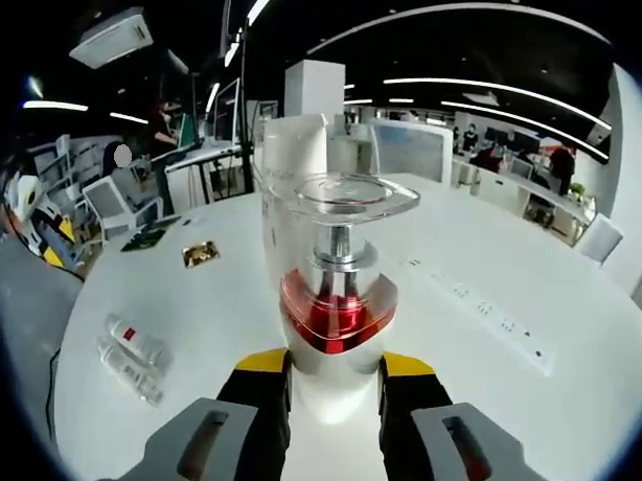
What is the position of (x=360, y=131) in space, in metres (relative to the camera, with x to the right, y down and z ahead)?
(0.574, -1.669, 3.040)

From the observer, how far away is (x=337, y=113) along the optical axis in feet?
13.647

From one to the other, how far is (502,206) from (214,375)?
7.276 feet

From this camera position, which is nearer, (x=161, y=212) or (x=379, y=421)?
(x=379, y=421)

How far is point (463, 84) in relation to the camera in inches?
130.73

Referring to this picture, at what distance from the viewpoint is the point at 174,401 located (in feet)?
0.411

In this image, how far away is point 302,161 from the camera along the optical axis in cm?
7.5

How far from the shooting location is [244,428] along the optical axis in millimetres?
44

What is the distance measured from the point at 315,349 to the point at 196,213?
54.6cm

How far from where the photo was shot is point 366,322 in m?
0.067

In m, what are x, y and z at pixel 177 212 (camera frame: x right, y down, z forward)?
(-1.257, -0.256, 1.630)

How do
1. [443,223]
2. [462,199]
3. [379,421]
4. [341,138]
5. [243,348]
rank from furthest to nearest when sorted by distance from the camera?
[341,138], [462,199], [443,223], [243,348], [379,421]

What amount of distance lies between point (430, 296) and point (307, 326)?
23.3 centimetres

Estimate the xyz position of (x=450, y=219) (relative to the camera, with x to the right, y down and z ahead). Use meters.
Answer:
(0.311, -0.055, 0.469)

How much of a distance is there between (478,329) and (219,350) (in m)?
0.283

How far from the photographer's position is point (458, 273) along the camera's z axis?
28.6 centimetres

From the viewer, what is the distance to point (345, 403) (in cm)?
9.3

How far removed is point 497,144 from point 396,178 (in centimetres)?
504.9

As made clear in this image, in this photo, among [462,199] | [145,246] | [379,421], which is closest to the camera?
[379,421]

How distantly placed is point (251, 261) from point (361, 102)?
5776 mm

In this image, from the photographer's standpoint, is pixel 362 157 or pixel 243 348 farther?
pixel 362 157

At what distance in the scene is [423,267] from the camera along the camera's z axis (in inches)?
11.95

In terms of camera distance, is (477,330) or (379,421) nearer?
(379,421)
